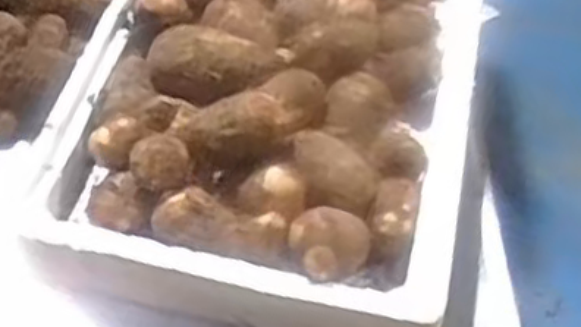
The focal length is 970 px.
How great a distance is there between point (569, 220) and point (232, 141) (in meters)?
1.224

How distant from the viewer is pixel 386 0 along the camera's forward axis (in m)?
0.777

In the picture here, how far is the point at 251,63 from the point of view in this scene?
70.5 cm

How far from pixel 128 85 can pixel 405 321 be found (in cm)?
26.2

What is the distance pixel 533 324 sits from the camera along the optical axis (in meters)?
1.602

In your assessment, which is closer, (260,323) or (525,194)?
(260,323)

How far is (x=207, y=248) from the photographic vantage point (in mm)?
632

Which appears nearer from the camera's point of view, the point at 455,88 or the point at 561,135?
the point at 455,88

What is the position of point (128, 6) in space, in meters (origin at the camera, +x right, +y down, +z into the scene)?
(-0.128, -0.124, 0.759)

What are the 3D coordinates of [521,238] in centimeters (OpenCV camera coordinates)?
(39.8, 12.9, 170.8)

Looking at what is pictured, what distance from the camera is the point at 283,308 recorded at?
610mm

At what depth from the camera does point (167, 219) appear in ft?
2.054

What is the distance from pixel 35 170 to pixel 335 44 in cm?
23.3

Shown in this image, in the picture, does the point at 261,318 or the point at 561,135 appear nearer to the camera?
the point at 261,318

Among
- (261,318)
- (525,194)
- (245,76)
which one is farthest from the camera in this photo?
(525,194)

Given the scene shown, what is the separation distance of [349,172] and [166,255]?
135mm

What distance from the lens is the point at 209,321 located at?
2.092 ft

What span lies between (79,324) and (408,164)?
0.813ft

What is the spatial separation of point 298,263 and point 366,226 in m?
0.050

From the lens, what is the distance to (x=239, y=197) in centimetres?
65.6

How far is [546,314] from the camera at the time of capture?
1626mm

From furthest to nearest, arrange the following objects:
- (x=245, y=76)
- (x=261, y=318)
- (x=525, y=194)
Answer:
(x=525, y=194) → (x=245, y=76) → (x=261, y=318)

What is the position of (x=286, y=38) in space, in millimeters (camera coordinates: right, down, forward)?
(-3, -95, 736)
